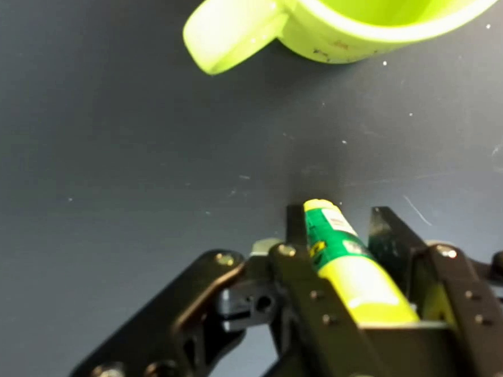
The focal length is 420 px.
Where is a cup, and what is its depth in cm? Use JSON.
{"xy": [341, 21], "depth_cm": 12.4}
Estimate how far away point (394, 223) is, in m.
0.159
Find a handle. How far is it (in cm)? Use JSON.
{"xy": [238, 19], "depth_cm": 14.2}
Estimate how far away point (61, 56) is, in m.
0.219
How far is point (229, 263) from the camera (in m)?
0.120
